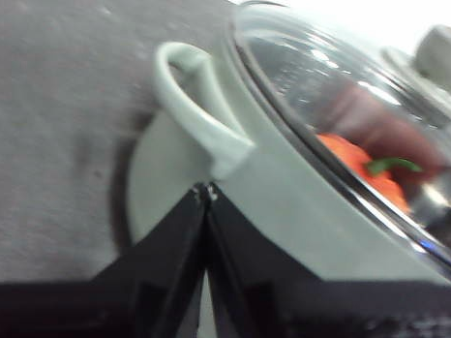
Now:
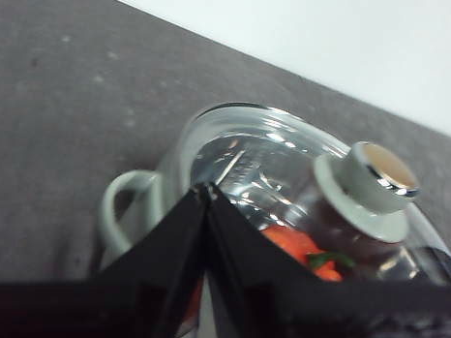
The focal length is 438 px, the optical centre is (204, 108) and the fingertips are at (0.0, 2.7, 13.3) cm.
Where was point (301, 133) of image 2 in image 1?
[343, 52]
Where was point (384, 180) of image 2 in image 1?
out of view
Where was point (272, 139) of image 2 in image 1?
[313, 56]
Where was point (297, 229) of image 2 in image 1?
[348, 139]
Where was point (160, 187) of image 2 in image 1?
[213, 66]
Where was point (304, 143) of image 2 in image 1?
[346, 64]
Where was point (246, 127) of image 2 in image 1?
[285, 37]
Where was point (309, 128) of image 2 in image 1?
[351, 45]
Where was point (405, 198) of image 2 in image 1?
out of view
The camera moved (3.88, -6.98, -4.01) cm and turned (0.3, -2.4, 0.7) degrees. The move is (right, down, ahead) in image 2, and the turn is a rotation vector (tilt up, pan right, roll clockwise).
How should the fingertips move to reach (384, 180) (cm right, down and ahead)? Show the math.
Same point in image 1: out of view, so can't triangulate
Depth by eye ≈ 25.3 cm
Right of the camera = (x − centre x) × depth / focal length = (384 − 204) × 25.3 / 438 = 10.4 cm
Down from the camera = (y − centre y) × depth / focal length = (180 − 108) × 25.3 / 438 = 4.2 cm
From the fingertips = (right, down, depth) − fingertips = (10.4, 4.2, 25.3) − (0.0, 2.7, 13.3) = (10.4, 1.5, 12.0) cm
Is that point where the fingertips would close? no
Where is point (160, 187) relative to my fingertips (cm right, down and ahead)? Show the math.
Same point in image 1: (213, 66)
Lens distortion: small
Without the rotation = (213, 66) rotated by (-0.3, 2.4, -0.7) degrees = (231, 68)
Disparity in y = 68 − 187 = -119 px
Pixels from centre = 68 − 108 = -40 px
Depth = (focal length × move down − pixels from centre × move ahead) / disparity = (438 × (-6.98) − (-40) × (-4.01)) / (-119) = (-3057.24 − 160.4) / (-119) = -3217.64 / (-119) = 27.0 cm
Right of the camera = (x − centre x) × depth / focal length = (160 − 204) × 27.0 / 438 = -2.7 cm
Down from the camera = (y − centre y) × depth / focal length = (187 − 108) × 27.0 / 438 = 4.9 cm
From the fingertips = (right, down, depth) − fingertips = (-2.7, 4.9, 27.0) − (0.0, 2.7, 13.3) = (-2.7, 2.2, 13.7) cm
Is that point where the fingertips would close? no
